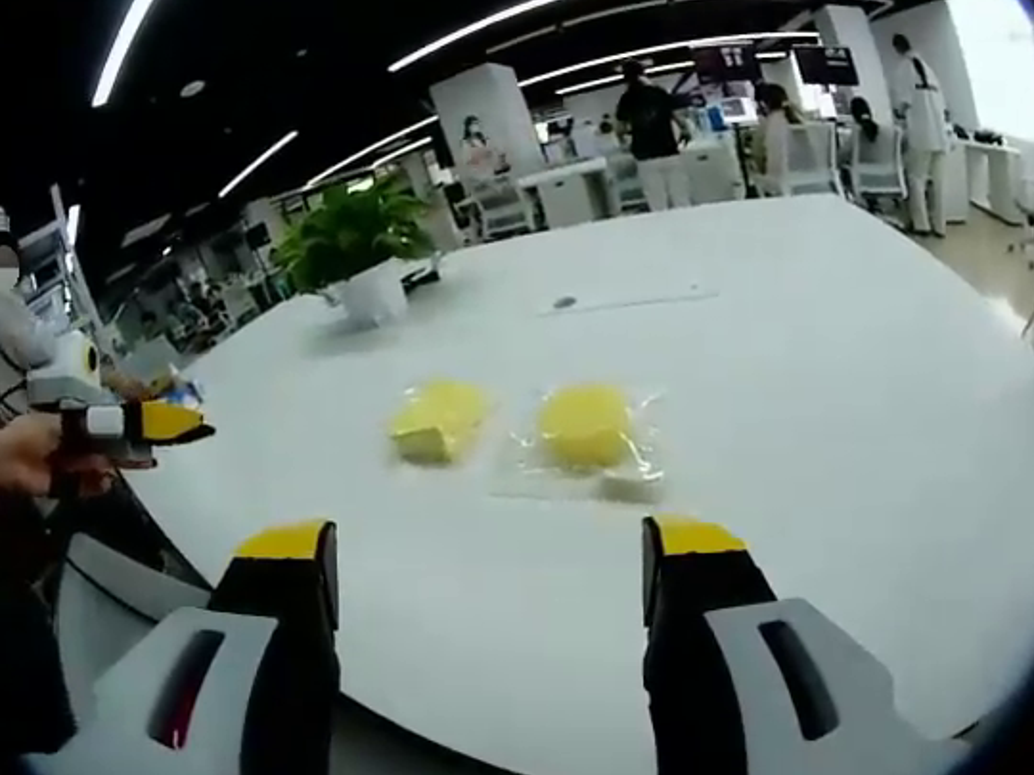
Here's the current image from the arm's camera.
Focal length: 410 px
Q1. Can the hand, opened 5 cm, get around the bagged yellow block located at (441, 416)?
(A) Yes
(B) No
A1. B

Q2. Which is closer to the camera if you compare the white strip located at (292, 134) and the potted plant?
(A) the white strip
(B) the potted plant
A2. B

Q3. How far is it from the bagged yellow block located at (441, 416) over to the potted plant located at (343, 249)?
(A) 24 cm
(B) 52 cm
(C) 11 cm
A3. B

